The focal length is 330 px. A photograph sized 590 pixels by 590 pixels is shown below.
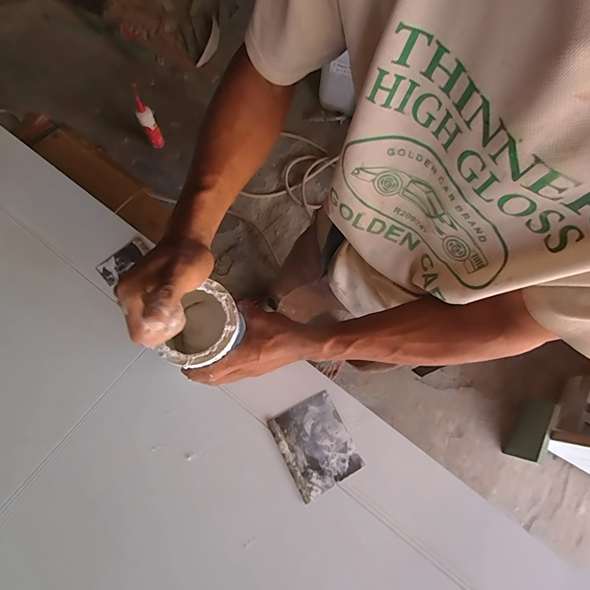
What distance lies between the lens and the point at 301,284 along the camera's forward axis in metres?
0.736

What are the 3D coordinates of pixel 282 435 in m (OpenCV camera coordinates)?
(-0.019, 0.206, 0.485)

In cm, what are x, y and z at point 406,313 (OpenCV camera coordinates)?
(13.4, 2.3, 39.8)

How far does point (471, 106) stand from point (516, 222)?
94 mm

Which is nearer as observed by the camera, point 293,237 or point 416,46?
point 416,46

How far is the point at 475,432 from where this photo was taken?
4.084 ft

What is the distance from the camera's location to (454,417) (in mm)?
1258

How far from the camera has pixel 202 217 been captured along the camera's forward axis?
0.340 meters

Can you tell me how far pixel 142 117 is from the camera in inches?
54.51

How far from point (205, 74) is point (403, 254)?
1.816 metres

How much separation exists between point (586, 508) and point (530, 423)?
0.384 meters

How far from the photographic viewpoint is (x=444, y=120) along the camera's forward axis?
25.2 centimetres

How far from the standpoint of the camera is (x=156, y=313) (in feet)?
0.833

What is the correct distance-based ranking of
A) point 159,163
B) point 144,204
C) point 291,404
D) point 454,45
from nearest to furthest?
point 454,45 → point 291,404 → point 144,204 → point 159,163

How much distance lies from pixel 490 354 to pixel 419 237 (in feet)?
0.475

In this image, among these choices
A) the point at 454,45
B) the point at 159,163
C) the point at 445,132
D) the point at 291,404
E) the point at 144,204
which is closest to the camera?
the point at 454,45

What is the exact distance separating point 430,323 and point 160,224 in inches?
20.04

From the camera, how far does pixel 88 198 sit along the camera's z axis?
0.565 metres

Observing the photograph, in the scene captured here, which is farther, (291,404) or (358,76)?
(291,404)

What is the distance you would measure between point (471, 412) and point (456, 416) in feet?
0.196

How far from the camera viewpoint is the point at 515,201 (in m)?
0.239

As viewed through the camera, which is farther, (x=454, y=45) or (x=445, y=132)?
(x=445, y=132)

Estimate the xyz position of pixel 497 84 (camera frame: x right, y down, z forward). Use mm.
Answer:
(122, -127, 201)
